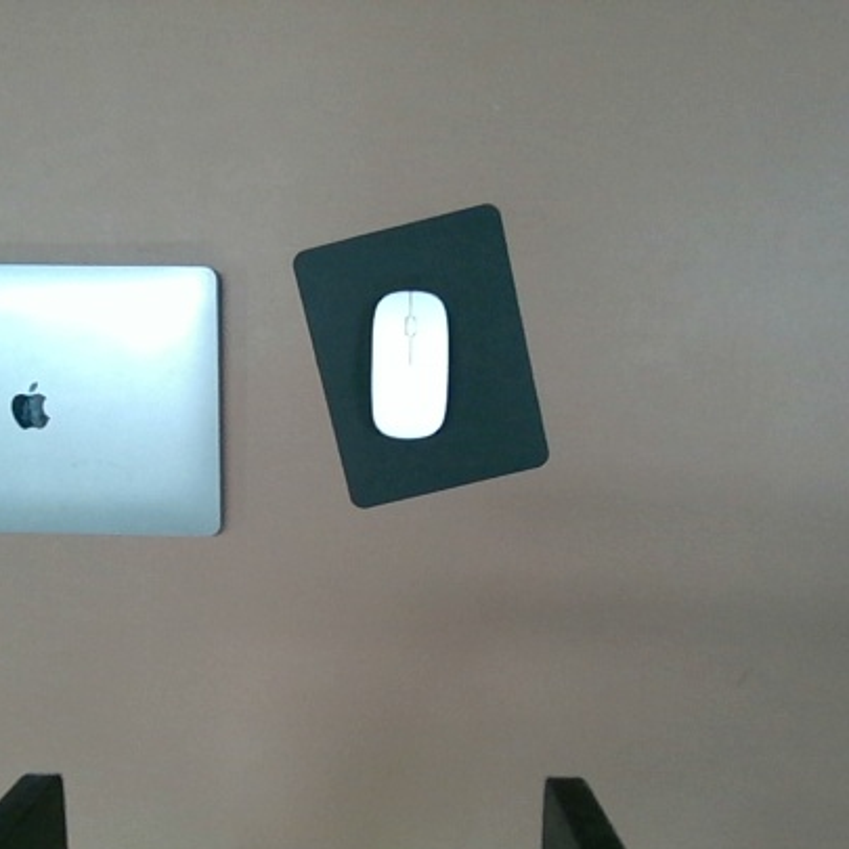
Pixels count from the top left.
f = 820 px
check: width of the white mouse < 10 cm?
Yes

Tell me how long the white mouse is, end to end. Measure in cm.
~11.3 cm

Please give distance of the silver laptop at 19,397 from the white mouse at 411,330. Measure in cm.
~31.3 cm

